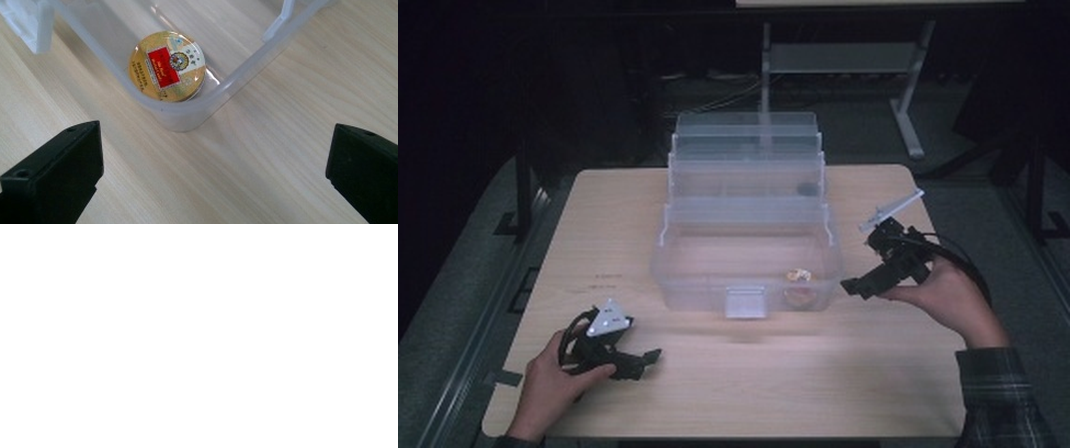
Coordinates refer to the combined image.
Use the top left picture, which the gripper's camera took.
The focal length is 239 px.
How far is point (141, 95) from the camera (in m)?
0.13
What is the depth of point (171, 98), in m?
0.21
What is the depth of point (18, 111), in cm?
22.9
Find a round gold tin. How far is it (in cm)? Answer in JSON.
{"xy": [168, 67], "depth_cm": 21.3}
